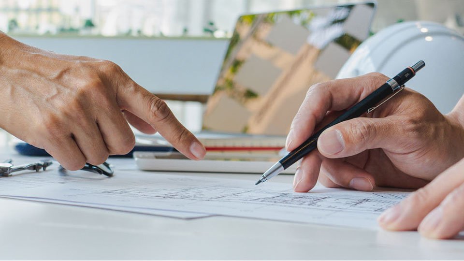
In the real world, the longest dimension of the black pen at x=347, y=115 is about 14 centimeters.
